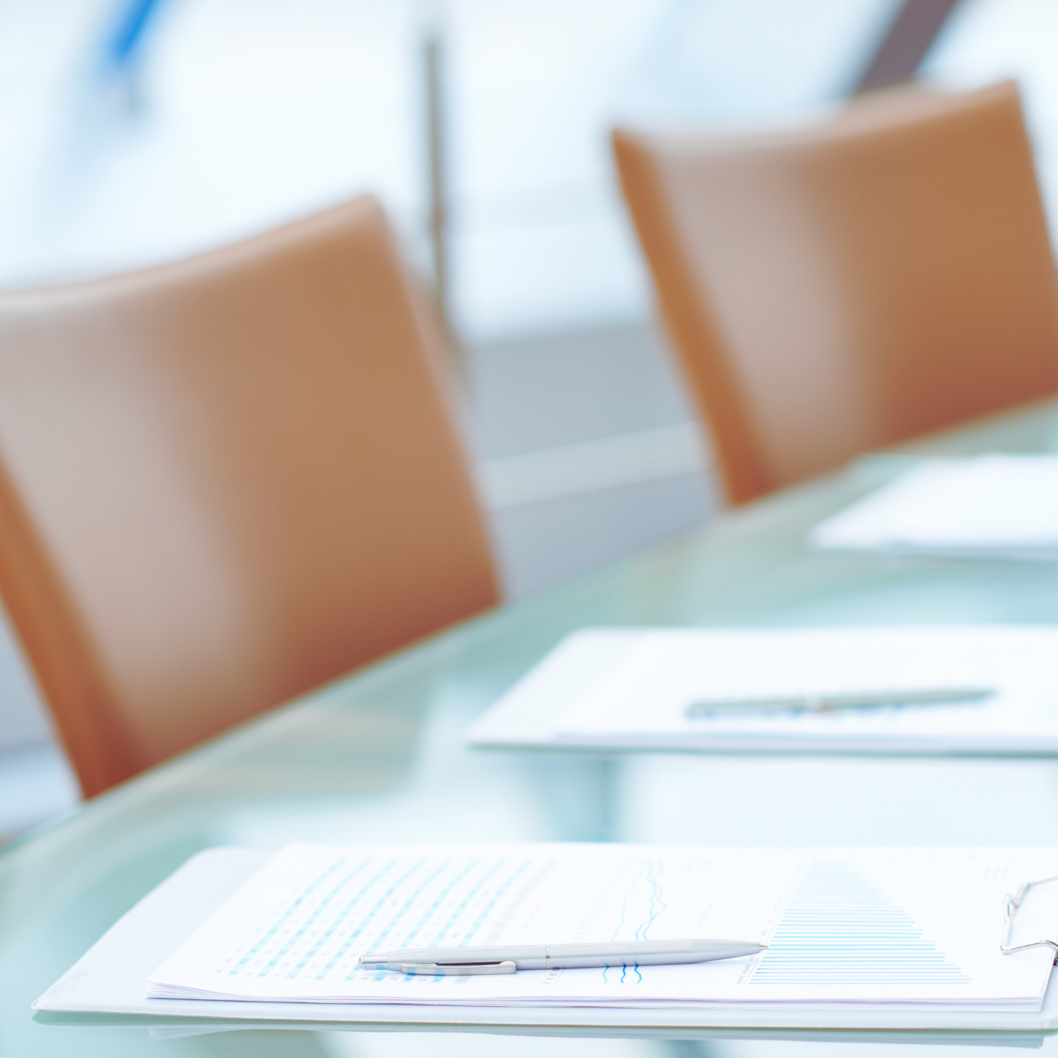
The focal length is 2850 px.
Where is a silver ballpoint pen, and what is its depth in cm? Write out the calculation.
Position in the image: (549, 955)
Edges: (365, 962), (764, 948)
Size in the image = √((764 - 365)² + (962 - 948)²) = 399 px
Actual size ≈ 12.7 cm
Depth = focal length · actual size / size in the image = 2850 · 12.7 / 399 = 90.7 cm
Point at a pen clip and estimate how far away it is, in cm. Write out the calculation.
Position in the image: (454, 968)
Edges: (384, 968), (518, 968)
Size in the image = 518 - 384 = 134 px
Actual size ≈ 4.3 cm
Depth = focal length · actual size / size in the image = 2850 · 4.3 / 134 = 91.5 cm
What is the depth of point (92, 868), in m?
1.037
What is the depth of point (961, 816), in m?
1.018
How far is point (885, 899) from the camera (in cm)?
94.1
